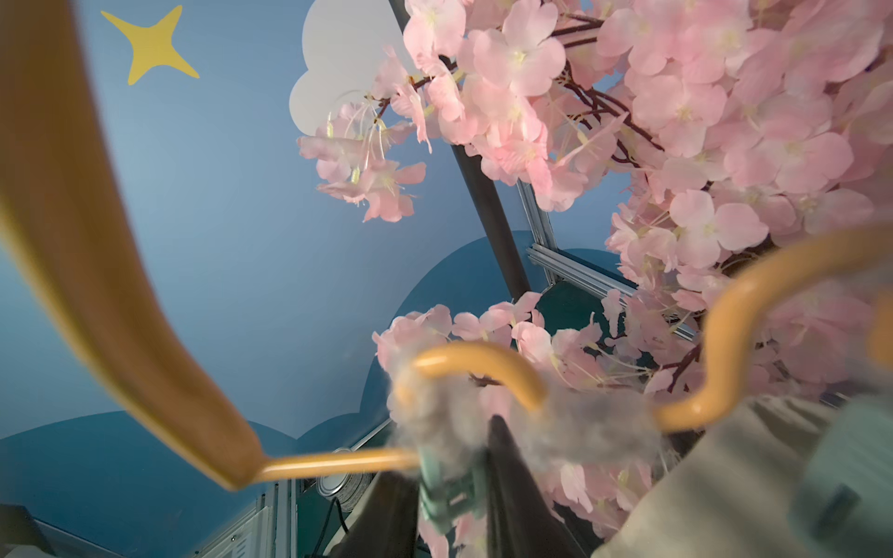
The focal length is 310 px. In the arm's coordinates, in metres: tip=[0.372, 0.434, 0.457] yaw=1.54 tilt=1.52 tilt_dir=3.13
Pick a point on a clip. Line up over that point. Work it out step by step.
Clip: at (446, 493)
Where the gripper would land: (449, 440)
Gap right in the picture ≈ 0.003 m
Gap up in the picture ≈ -0.018 m
Picture right, in the arm's axes = (cos(yaw), sin(yaw)) = (cos(1.54), sin(1.54)) = (0.031, 1.000)
Picture up, in the arm's axes = (-sin(yaw), cos(yaw)) = (-1.000, 0.031)
Move = gap right * picture right + gap up * picture up = 0.003 * (0.031, 1.000) + (-0.018) * (-1.000, 0.031) = (0.018, 0.002) m
Target = tip + move = (0.372, 0.434) + (0.018, 0.002) = (0.390, 0.436) m
Length of the move = sqrt(0.018^2 + 0.002^2) = 0.018 m
Already lined up (within 0.02 m)? 0.018 < 0.02, so yes
